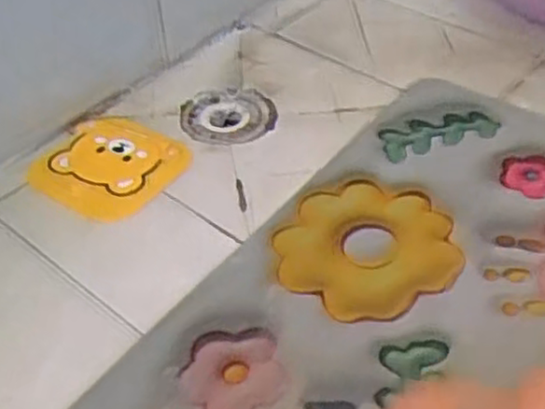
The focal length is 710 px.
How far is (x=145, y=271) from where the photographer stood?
2.065ft

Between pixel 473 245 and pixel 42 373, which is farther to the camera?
pixel 473 245

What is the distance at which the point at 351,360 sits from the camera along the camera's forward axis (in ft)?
1.837

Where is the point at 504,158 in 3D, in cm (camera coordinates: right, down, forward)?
(23.4, -4.7, 71.6)

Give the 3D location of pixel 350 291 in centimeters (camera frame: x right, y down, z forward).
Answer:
(6.7, 7.5, 60.6)

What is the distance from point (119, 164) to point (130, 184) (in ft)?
0.100

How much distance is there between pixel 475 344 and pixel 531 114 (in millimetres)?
312

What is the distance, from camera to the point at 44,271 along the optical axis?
630 mm

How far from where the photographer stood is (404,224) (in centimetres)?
65.4

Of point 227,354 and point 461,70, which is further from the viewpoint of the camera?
point 461,70

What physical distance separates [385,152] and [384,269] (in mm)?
155

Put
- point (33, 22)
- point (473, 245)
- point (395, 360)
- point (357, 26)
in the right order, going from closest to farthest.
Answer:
point (395, 360) → point (473, 245) → point (33, 22) → point (357, 26)

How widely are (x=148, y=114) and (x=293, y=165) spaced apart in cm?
17.2

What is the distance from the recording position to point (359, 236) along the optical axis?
64.7 cm

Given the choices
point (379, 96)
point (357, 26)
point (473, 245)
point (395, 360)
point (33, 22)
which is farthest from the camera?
point (357, 26)

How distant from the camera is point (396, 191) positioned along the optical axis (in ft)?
2.261

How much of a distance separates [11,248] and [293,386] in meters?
0.291

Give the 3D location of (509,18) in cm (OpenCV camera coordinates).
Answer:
(28.7, -22.6, 86.1)

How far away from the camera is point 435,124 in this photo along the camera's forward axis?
0.761 metres

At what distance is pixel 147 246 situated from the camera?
64.7 centimetres

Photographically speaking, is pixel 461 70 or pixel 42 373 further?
pixel 461 70

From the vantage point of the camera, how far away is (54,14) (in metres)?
0.726

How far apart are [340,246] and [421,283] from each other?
8.1cm
